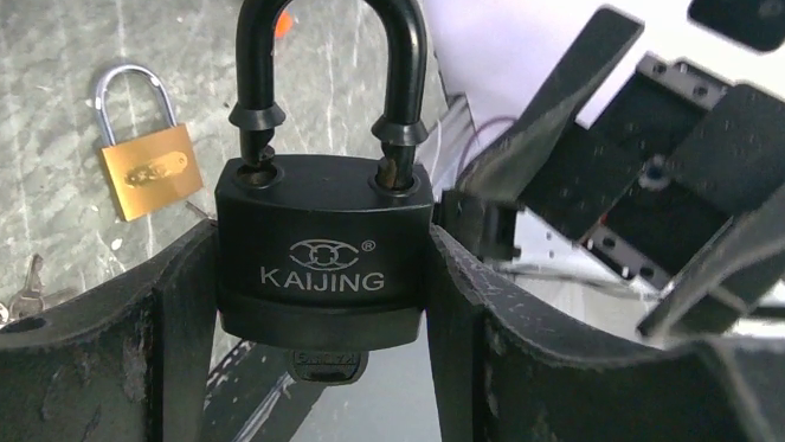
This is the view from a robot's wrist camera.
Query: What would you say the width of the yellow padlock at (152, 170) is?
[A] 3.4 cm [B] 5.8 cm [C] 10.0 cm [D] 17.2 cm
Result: B
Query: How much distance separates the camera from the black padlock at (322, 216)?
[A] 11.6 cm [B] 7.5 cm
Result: A
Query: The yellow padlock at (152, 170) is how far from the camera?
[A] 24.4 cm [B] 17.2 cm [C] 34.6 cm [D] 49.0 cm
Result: C
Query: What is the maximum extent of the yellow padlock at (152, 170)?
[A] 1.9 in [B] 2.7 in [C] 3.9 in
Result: C
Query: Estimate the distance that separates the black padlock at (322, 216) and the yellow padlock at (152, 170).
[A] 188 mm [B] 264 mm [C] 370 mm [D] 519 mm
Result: B
